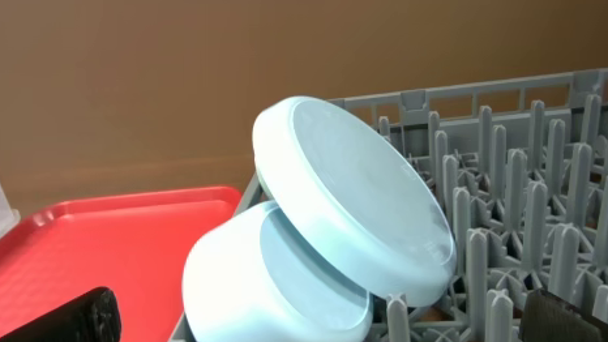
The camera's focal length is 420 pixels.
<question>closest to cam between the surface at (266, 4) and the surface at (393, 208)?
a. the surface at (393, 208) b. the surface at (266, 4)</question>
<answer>a.</answer>
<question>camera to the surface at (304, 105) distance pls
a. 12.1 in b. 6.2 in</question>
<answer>a.</answer>
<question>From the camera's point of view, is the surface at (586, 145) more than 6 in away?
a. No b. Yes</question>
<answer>b.</answer>
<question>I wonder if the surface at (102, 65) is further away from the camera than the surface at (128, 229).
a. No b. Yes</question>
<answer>b.</answer>
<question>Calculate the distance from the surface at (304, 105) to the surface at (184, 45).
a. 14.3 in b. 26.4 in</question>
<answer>a.</answer>
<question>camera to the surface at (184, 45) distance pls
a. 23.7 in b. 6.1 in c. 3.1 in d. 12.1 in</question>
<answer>a.</answer>
